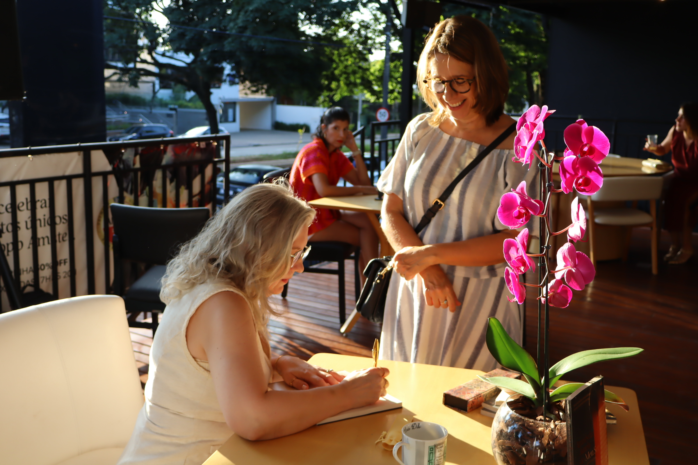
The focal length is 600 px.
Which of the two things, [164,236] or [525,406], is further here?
[164,236]

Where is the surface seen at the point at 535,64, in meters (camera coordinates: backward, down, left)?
(-8.52, -2.39, -2.65)

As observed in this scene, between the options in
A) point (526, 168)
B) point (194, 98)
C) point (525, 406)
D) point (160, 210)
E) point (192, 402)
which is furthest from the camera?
point (194, 98)

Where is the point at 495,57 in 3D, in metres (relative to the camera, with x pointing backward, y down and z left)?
(-1.66, -0.48, -0.40)

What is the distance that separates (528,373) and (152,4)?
3925 mm

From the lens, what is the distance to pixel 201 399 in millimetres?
1232

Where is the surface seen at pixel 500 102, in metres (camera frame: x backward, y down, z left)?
(-1.73, -0.38, -0.44)

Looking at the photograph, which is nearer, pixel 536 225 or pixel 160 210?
pixel 536 225

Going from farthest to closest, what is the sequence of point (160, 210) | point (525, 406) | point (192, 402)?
point (160, 210) > point (192, 402) > point (525, 406)

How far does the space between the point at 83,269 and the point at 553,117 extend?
7159 millimetres

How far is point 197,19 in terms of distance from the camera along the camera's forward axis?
14.5 feet

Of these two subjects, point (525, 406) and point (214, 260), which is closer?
point (525, 406)

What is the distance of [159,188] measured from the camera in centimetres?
376

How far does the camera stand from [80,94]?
13.1ft

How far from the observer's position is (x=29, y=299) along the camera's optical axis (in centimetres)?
309

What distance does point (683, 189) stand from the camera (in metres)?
5.82

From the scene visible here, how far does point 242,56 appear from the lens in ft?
15.7

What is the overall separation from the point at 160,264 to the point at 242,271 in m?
1.77

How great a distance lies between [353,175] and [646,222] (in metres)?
2.90

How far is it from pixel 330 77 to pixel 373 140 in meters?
0.80

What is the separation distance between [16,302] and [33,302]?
304mm

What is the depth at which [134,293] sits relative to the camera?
2.80m

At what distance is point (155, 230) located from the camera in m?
2.77
